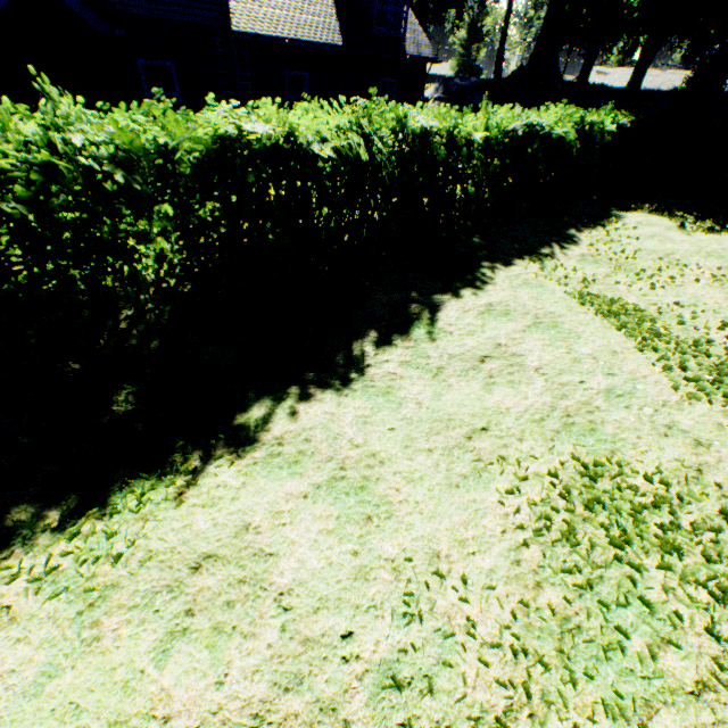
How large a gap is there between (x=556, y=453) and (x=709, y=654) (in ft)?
5.83

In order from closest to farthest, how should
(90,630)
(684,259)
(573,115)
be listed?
(90,630), (684,259), (573,115)

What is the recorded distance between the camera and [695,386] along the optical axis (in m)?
4.54

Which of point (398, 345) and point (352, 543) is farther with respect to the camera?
point (398, 345)

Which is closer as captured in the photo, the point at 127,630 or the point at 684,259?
the point at 127,630

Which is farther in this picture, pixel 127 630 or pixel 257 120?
pixel 257 120

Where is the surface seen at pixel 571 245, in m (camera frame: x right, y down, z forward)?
(4.88, -2.79, 8.55)

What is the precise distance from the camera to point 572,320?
18.8 feet

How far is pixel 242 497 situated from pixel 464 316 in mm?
4036

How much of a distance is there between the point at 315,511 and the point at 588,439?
3084mm

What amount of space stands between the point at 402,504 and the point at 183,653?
1.89m

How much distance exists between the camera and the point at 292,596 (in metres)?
2.62

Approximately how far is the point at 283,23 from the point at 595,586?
57.4 feet

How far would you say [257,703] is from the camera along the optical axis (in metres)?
2.19

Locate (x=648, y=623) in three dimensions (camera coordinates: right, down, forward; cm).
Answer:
(205, 187, 262)

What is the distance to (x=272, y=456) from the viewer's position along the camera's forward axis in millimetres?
3670

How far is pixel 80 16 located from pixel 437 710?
1465 cm

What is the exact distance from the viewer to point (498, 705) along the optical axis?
2.25 metres

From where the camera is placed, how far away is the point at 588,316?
5.89m

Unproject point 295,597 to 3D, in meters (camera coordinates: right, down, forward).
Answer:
(-0.49, 1.68, 2.61)

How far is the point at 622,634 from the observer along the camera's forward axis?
2.59 metres

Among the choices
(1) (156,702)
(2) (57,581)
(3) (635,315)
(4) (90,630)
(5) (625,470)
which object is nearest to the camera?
(1) (156,702)

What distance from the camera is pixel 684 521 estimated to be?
10.8 feet
